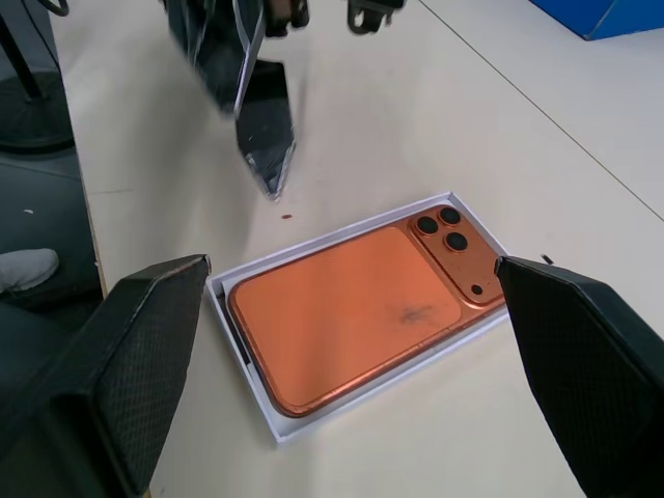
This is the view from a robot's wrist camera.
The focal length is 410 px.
Q1. How wide is the orange phone where the fingers would close on it, in centimeters?
A1. 8.3 centimeters

Q2. What's the length of the vector from the shallow white box at (284, 427) to the orange phone at (330, 319), in centimeters?
A2. 6.2 centimeters

